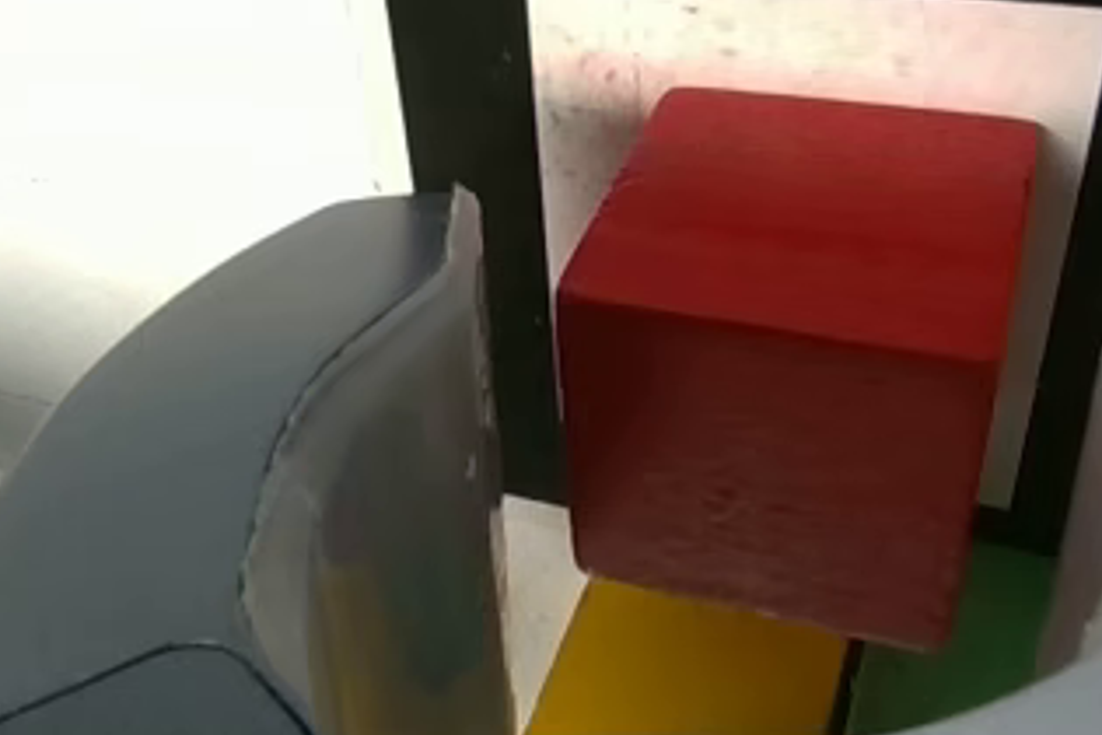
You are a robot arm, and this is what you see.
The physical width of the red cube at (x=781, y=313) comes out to 40 millimetres.
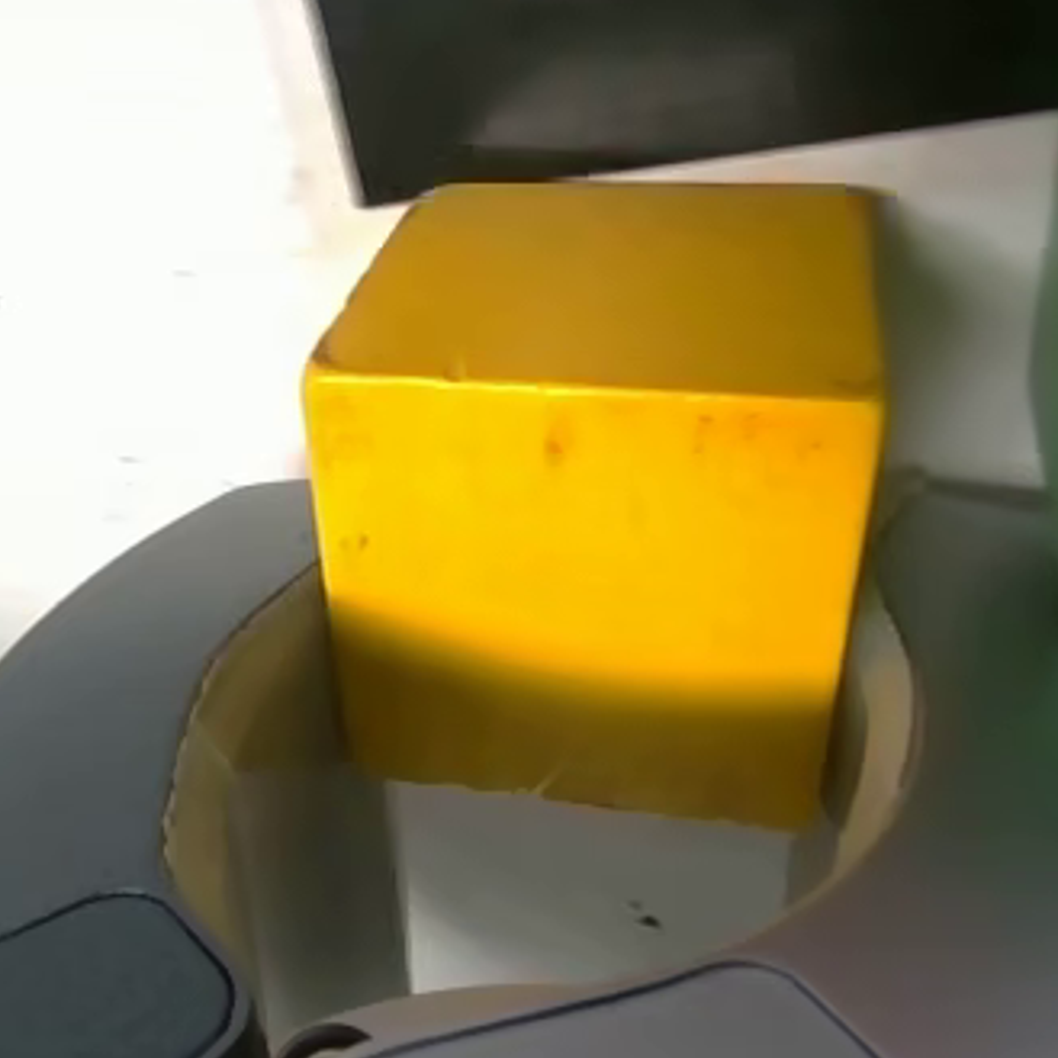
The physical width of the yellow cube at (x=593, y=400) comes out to 40 millimetres.
